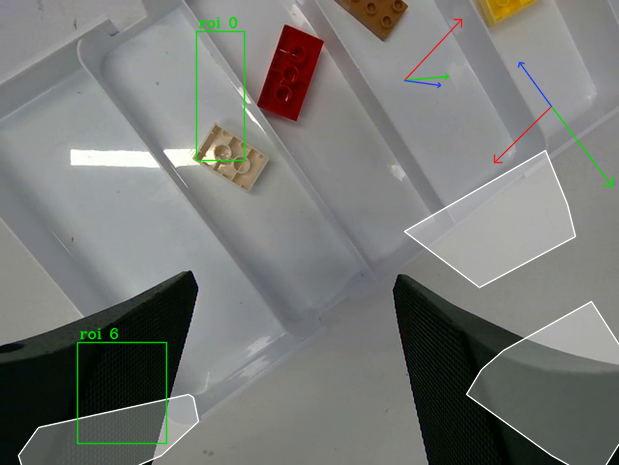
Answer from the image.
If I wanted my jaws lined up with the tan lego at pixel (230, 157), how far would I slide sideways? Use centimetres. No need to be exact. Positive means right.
-5
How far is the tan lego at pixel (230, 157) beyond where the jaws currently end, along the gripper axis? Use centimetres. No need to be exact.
14
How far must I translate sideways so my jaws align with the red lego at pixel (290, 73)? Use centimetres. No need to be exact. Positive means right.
-1
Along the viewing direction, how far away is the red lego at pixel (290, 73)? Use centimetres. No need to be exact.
28
